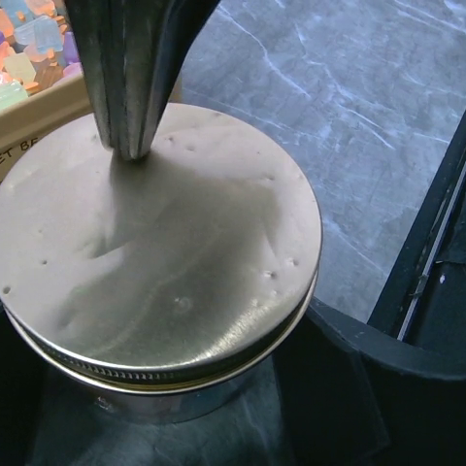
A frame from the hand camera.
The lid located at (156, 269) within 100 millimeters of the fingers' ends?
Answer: yep
